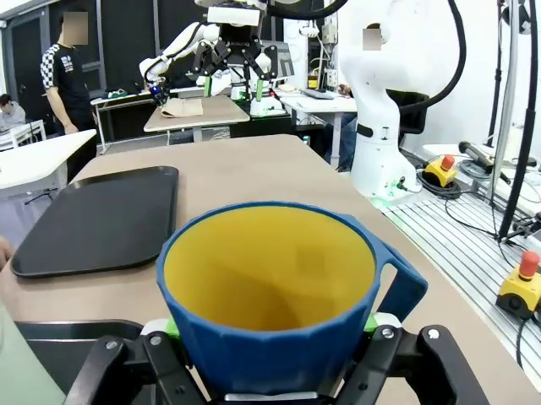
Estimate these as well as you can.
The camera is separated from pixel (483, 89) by 191 cm.
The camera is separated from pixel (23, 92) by 350 cm.
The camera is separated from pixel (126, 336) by 25 cm.
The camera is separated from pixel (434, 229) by 66 cm.
